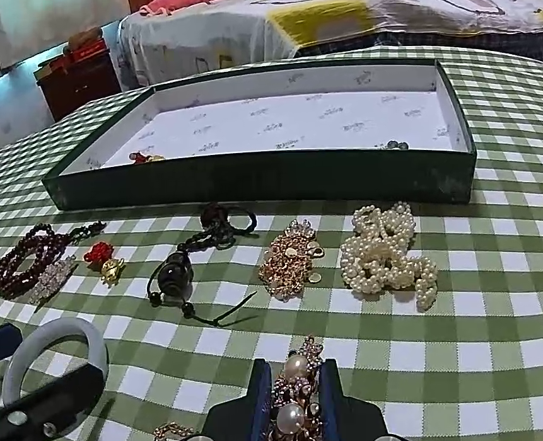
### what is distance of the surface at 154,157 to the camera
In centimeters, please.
33.5 centimeters

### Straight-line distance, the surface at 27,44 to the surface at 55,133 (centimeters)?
204.7 centimeters

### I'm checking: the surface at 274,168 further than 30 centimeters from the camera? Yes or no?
No

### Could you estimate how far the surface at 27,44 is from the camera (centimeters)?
190.9 centimeters

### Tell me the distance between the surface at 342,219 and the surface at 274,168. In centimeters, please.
5.1 centimeters

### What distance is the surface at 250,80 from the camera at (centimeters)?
41.6 centimeters

